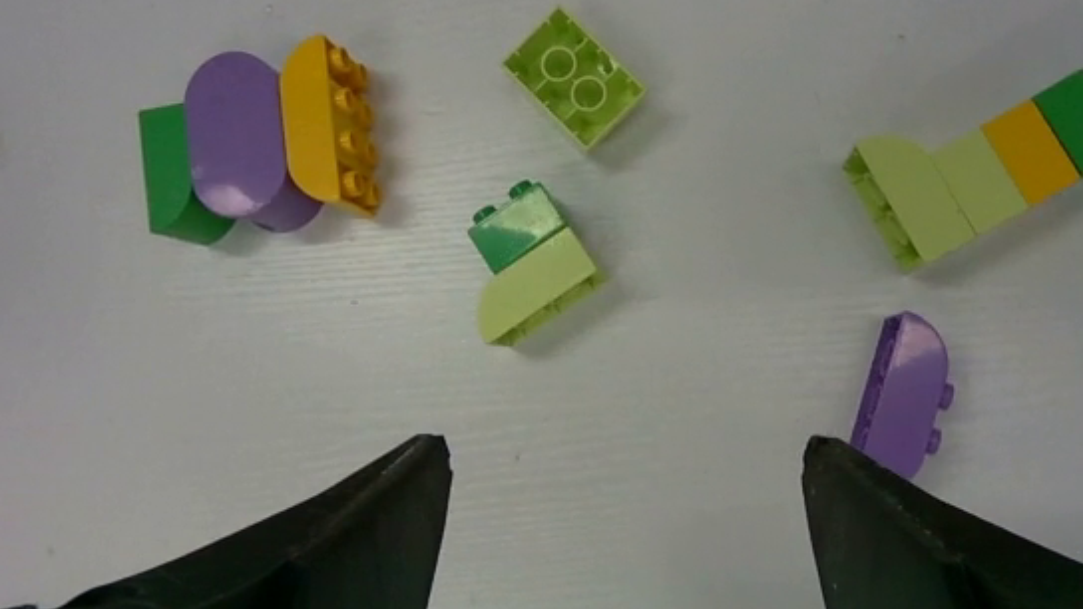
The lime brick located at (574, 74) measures 1.2 inches across.
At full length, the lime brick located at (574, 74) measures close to 1.8 inches.
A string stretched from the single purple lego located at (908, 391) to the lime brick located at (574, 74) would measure 6.3 inches.
